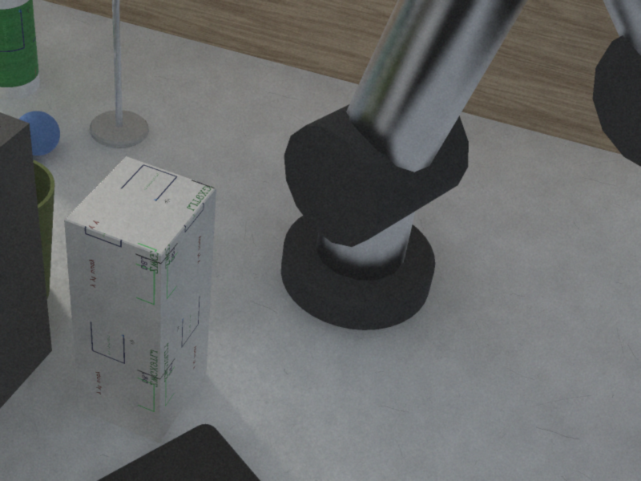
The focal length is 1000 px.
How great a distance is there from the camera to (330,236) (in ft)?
2.622

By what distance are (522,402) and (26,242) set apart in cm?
40.5

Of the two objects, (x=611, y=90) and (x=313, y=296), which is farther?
(x=313, y=296)

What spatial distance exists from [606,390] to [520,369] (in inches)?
2.85

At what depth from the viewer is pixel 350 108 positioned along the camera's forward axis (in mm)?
761

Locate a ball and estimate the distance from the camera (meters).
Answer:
(42, 131), 0.943 meters

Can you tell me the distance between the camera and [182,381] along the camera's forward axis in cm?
73.9

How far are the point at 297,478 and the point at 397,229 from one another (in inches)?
8.49

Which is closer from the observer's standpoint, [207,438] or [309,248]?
[207,438]

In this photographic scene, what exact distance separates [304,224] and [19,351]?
271 mm

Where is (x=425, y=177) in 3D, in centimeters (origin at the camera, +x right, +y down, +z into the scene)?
(8.1, -4.9, 77.4)

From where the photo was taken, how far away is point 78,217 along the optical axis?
0.629 meters

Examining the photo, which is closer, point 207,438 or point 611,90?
point 611,90

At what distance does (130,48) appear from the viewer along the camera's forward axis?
113.1 cm

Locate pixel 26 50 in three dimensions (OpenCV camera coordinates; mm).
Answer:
(-296, -191, 1009)

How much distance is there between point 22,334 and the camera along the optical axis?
2.420ft

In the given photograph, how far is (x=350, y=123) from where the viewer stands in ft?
2.472

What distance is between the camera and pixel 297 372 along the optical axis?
0.804 metres
